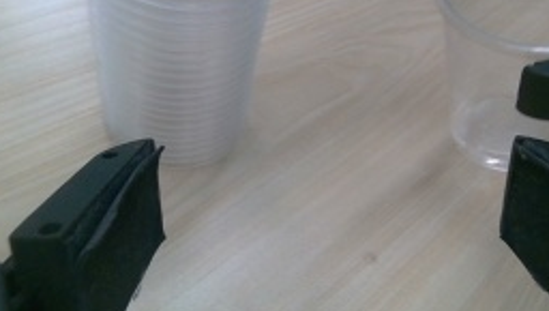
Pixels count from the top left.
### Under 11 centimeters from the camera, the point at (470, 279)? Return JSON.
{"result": false}

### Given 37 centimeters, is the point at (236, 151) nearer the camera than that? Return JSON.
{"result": true}

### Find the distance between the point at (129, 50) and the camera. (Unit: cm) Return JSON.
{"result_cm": 17.4}

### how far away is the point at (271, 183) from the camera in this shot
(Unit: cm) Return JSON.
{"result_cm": 23.0}

